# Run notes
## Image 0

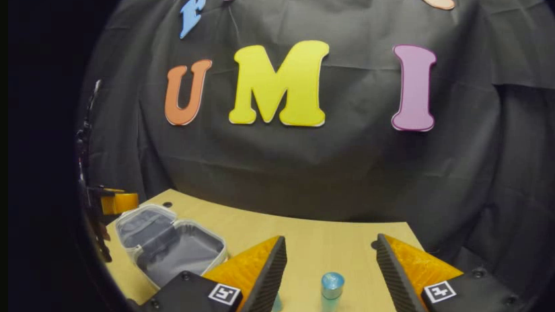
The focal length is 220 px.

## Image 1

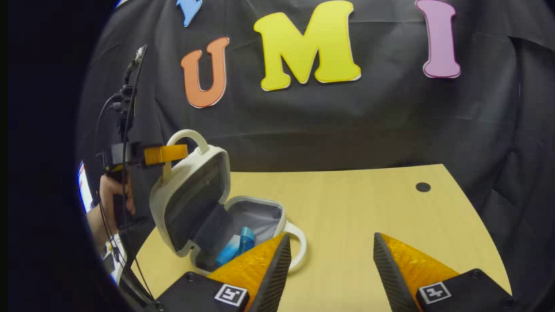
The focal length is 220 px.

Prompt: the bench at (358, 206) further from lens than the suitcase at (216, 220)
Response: yep

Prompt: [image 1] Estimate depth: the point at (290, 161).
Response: 90.7 cm

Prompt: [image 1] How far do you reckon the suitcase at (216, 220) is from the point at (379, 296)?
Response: 43.5 cm

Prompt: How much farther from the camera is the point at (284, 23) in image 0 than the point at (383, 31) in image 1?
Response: 14.4 cm

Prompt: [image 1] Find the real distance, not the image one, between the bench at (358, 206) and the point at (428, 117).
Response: 45.1 cm

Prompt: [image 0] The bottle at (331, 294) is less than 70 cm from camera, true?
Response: yep

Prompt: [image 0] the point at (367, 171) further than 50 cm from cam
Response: yep

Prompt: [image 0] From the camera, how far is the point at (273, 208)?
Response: 84.3 cm

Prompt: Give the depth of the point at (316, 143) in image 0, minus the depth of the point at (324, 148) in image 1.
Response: -11.4 cm

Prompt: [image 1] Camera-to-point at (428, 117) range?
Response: 65.1 cm

